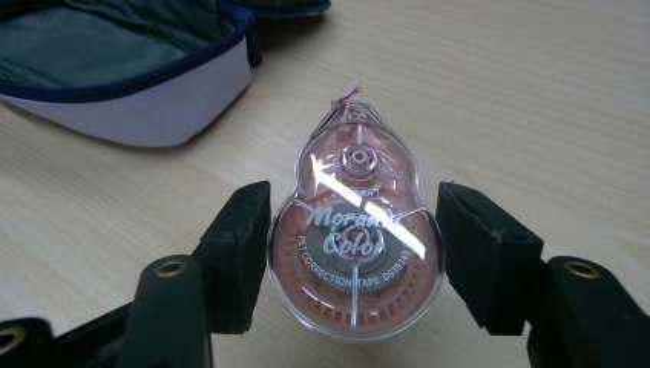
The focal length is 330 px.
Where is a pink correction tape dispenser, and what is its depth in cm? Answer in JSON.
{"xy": [357, 256], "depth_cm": 7.6}
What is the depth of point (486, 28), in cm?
27.1
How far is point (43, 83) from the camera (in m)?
0.219
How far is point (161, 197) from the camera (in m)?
0.177
